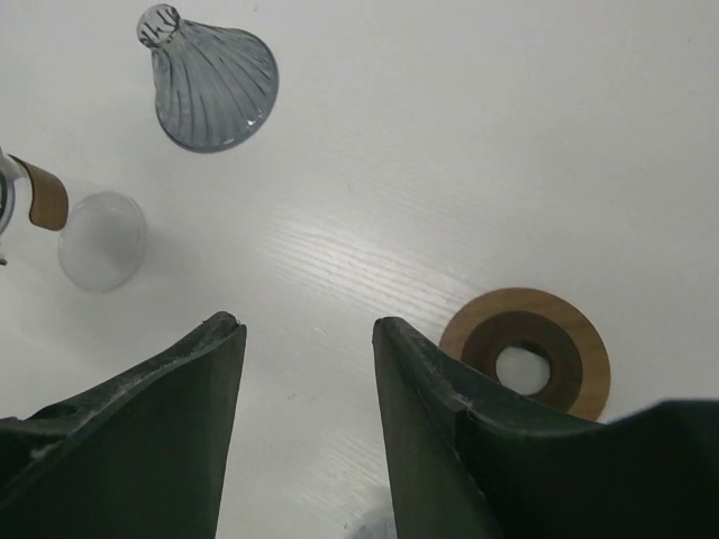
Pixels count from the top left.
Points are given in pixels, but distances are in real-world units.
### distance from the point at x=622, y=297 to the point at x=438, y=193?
Roughly 13.2 cm in a straight line.

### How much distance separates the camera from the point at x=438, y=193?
It's roughly 34.3 cm from the lens.

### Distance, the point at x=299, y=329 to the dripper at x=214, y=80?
About 19.2 cm, straight-line.

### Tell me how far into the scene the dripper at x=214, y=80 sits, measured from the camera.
34.4 cm or so.

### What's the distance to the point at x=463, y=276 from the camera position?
It's 33.1 cm away.

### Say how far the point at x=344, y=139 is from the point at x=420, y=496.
Close to 30.7 cm.

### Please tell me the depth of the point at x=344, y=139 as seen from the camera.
Estimated at 36.2 cm.

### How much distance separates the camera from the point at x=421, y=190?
About 34.6 cm from the camera.

